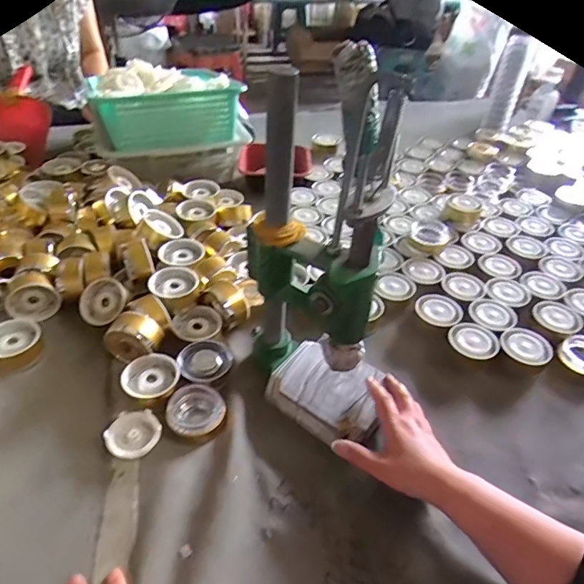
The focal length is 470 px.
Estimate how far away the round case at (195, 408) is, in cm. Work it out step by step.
Endpoints: (165, 411), (227, 411)
Real span ≈ 7.4 cm
Span in the image = 227 − 165 = 62 px
Depth = focal length × real span / span in the image = 470 × 7.4 / 62 = 56.1 cm
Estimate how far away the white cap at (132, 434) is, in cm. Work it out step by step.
Endpoints: (102, 434), (161, 434)
Real span ≈ 6.9 cm
Span in the image = 161 − 102 = 59 px
Depth = focal length × real span / span in the image = 470 × 6.9 / 59 = 55.0 cm
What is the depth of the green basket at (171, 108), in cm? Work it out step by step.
Endpoints: (87, 100), (246, 87)
Real span ≈ 32.3 cm
Span in the image = √((246 − 87)² + (100 − 87)²) = 160 px
Depth = focal length × real span / span in the image = 470 × 32.3 / 160 = 94.9 cm
